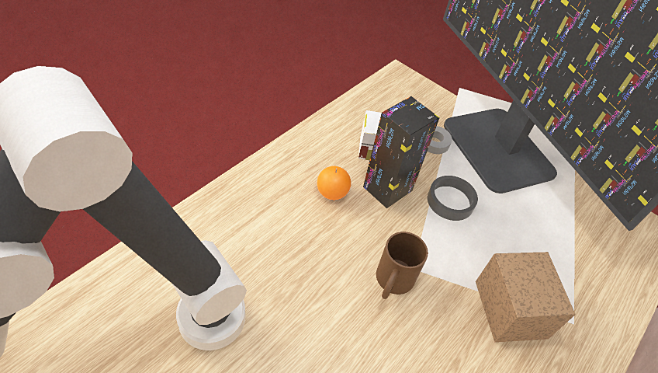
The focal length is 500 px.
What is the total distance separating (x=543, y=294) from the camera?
29.30 inches

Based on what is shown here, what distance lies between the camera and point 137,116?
2.200 meters

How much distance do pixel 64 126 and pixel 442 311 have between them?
64.5 cm

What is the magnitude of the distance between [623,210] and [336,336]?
503 millimetres

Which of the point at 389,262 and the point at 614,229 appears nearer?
the point at 389,262

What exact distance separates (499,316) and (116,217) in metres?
0.586

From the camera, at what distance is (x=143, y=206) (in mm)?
453

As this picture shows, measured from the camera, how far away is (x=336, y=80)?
2.513 meters

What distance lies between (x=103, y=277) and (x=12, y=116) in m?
0.496

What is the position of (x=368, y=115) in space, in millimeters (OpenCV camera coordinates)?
(78, -141, 985)

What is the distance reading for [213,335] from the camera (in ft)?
2.329

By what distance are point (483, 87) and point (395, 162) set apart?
1.949m

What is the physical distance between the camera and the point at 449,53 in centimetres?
277.3

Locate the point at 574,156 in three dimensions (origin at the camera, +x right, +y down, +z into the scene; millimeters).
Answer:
(431, -52, 872)

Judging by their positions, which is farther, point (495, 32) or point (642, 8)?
point (495, 32)

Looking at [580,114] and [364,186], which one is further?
[364,186]

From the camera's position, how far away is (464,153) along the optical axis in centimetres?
104.3

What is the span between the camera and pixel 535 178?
1.014 metres

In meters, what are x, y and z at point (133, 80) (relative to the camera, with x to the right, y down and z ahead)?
(-0.926, -0.501, 2.349)

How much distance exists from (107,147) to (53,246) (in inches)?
64.02

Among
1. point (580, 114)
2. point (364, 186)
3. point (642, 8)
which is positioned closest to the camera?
point (642, 8)

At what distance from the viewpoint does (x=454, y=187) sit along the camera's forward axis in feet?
3.236

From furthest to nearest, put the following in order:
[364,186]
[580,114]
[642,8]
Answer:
1. [364,186]
2. [580,114]
3. [642,8]
